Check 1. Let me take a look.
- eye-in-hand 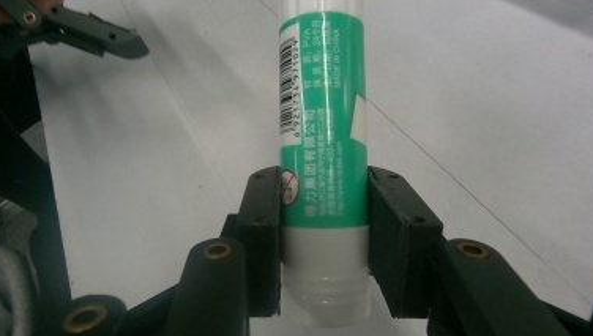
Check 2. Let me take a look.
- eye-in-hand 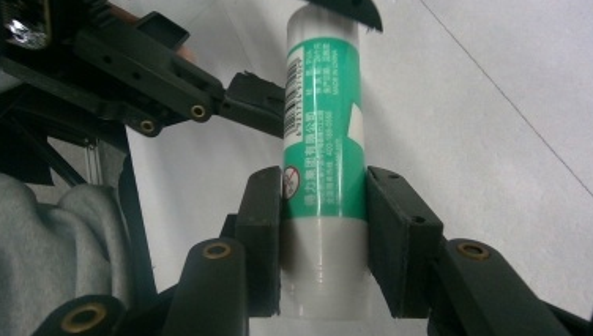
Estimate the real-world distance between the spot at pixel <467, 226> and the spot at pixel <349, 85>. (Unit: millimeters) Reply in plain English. The distance separating the spot at pixel <467, 226> and the spot at pixel <349, 85> is roughly 81 millimeters.
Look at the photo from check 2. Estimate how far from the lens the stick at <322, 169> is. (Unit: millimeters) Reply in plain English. The estimated depth of the stick at <322, 169> from the camera is 83 millimeters.
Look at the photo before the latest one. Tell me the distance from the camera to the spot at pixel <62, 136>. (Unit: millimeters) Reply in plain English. The z-distance from the camera to the spot at pixel <62, 136> is 263 millimeters.
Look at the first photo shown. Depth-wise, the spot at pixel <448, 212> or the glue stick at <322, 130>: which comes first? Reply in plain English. The nearer to the camera, of the spot at pixel <448, 212> and the glue stick at <322, 130>, is the glue stick at <322, 130>.
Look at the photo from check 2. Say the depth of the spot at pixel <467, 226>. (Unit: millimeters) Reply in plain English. Seen from the camera, the spot at pixel <467, 226> lies at a depth of 132 millimeters.
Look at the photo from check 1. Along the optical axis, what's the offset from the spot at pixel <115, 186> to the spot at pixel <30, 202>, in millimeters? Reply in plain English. Relative to the spot at pixel <115, 186>, the spot at pixel <30, 202> is further back by 258 millimeters.
